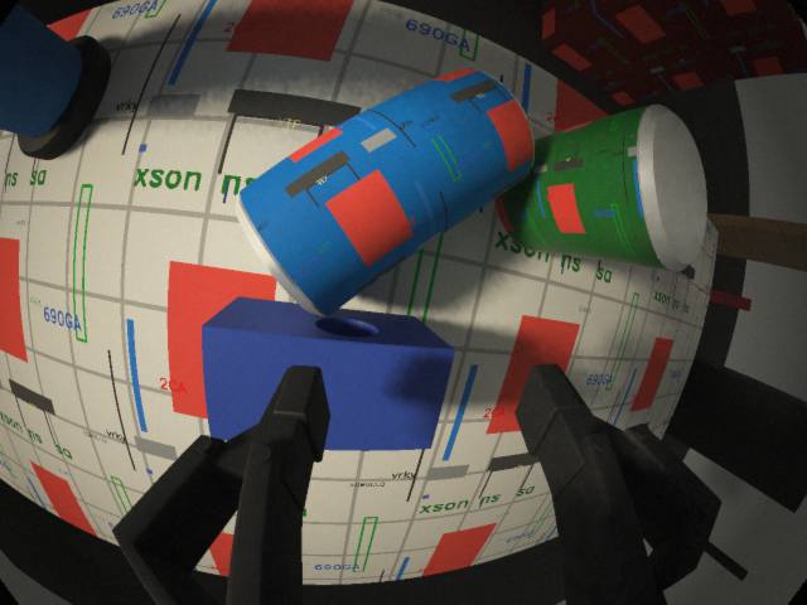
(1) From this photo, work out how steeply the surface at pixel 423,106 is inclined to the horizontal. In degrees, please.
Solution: 33 deg
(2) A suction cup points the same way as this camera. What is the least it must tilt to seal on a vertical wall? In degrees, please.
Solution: 70 deg
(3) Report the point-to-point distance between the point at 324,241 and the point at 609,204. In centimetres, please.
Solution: 10.7 centimeters
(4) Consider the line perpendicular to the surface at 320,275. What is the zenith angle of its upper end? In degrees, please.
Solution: 26 deg
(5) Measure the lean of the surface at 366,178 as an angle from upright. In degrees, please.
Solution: 83 deg
